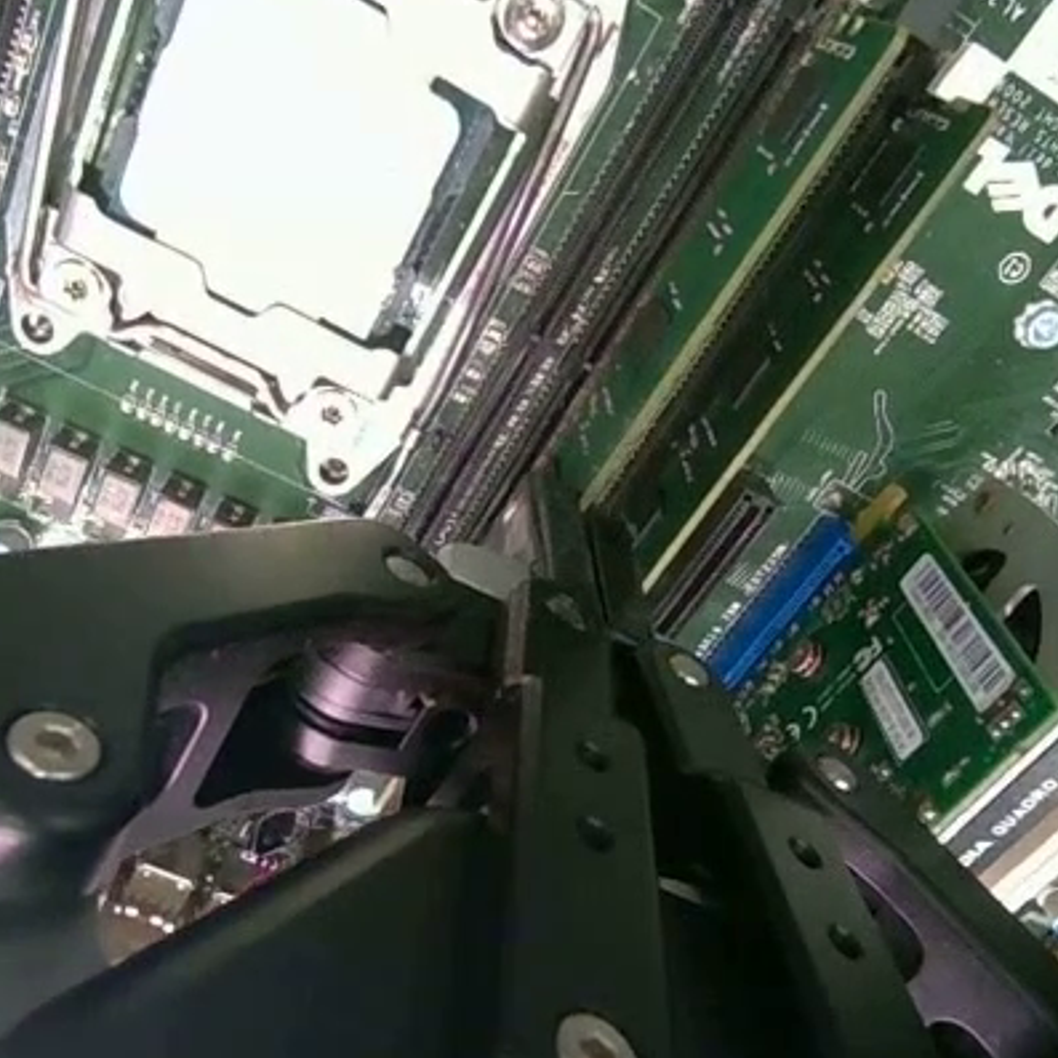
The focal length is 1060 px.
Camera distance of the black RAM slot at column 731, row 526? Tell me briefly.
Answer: I'd say 19.0 centimeters.
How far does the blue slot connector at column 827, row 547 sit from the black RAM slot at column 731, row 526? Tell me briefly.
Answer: About 1.8 centimeters.
